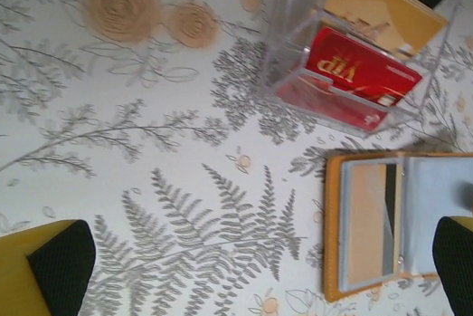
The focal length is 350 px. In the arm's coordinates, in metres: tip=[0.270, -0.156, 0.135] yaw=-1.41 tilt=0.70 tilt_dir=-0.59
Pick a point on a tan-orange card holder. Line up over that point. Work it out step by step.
Tan-orange card holder: at (394, 193)
Where the gripper would land: (156, 174)
Gap right in the image ≈ 0.182 m
Gap up in the image ≈ -0.029 m
Image right, in the arm's axes = (cos(yaw), sin(yaw)) = (cos(-1.41), sin(-1.41)) = (0.160, -0.987)
Image up, in the arm's axes = (-sin(yaw), cos(yaw)) = (0.987, 0.160)
Move = gap right × image right + gap up × image up = 0.182 × (0.160, -0.987) + (-0.029) × (0.987, 0.160) = (0.000, -0.184) m
New position = tip + move = (0.270, -0.156) + (0.000, -0.184) = (0.270, -0.340) m
Length of the move = √(0.000² + (-0.184)²) = 0.184 m
Lined up before the move (within 0.02 m)? 0.184 ≥ 0.02, so no
